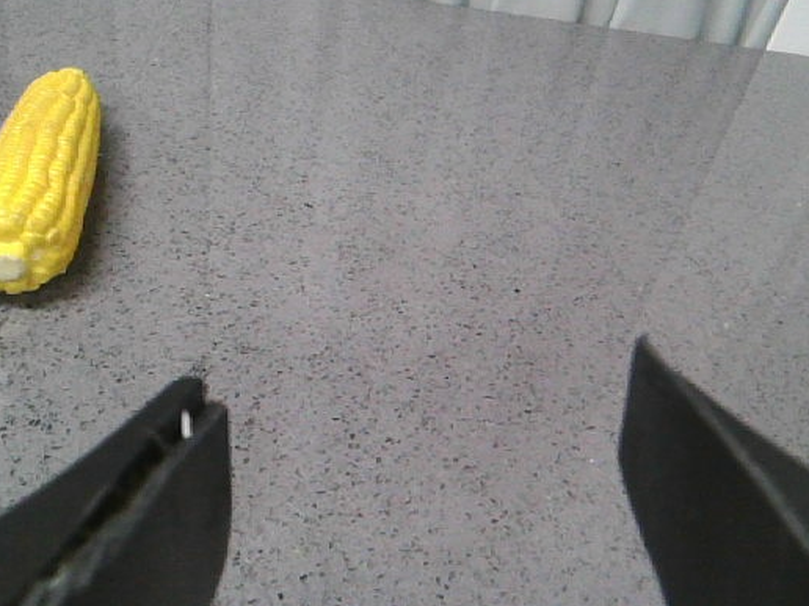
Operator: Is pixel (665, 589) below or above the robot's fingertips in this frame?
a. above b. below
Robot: b.
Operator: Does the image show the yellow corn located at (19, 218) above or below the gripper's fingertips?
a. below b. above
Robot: b.
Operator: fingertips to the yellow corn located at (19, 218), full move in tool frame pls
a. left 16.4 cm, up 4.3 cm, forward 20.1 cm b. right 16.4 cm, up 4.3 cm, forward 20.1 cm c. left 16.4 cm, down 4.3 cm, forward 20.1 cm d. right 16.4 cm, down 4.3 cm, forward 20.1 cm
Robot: c.
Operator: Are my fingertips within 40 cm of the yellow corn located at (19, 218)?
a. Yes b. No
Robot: a.
